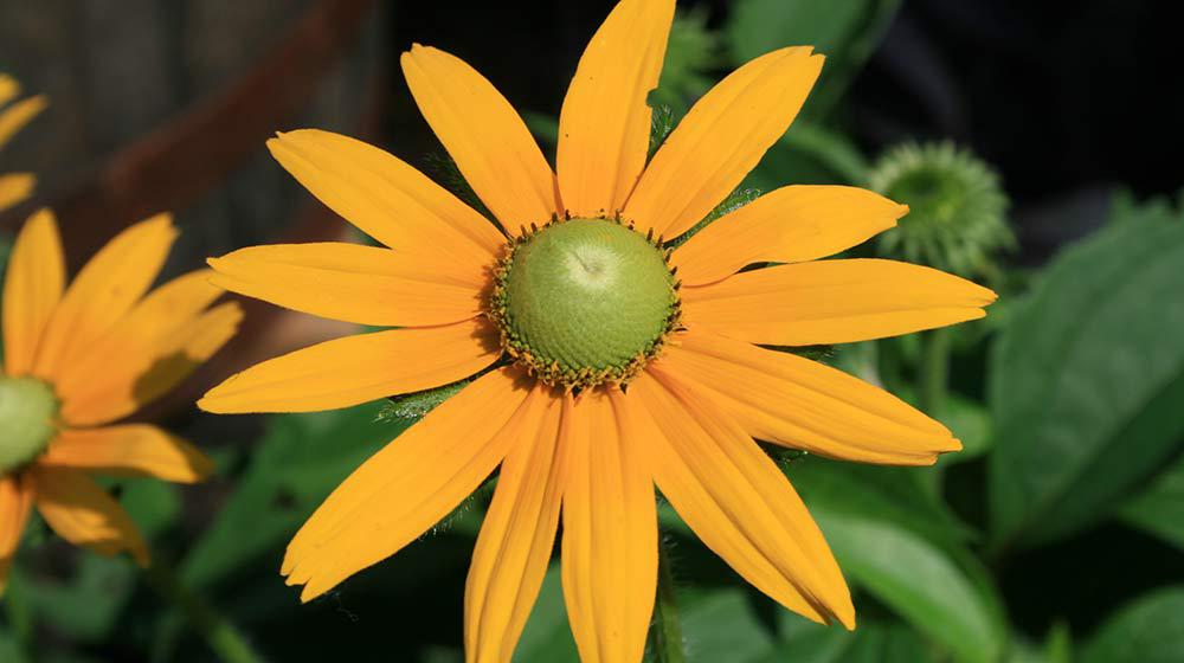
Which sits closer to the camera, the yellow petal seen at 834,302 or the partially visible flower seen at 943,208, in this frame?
the yellow petal

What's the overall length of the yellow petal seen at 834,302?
roughly 0.039 m

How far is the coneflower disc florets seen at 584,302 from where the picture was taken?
roughly 0.253 m

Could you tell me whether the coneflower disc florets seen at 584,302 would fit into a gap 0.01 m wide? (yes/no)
no

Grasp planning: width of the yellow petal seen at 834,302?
roughly 0.010 m

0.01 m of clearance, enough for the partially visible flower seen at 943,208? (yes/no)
no

